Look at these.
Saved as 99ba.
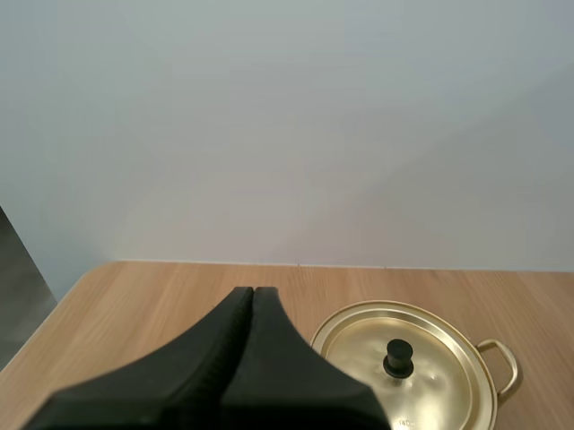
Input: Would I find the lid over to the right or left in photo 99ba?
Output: right
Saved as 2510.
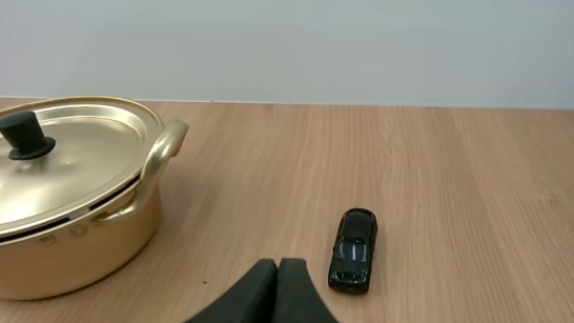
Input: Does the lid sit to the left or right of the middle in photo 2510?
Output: left
